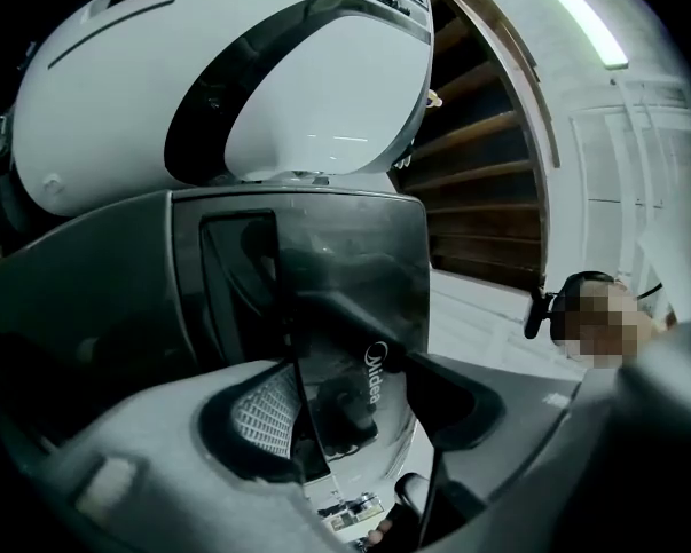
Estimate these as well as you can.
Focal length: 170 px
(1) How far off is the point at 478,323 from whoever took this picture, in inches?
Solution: The estimated depth of the point at 478,323 from the camera is 63.5 inches.
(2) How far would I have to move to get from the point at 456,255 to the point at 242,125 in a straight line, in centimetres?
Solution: Going straight from the point at 456,255 to the point at 242,125 covers 190.8 centimetres.
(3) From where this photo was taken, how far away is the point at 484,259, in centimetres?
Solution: The z-distance from the camera to the point at 484,259 is 130.4 centimetres.
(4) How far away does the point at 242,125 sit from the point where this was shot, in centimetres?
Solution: The camera is separated from the point at 242,125 by 17.8 centimetres.
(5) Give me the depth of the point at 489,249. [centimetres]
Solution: In this image, the depth of the point at 489,249 is roughly 124.1 centimetres.
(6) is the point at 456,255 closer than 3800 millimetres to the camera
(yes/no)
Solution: yes
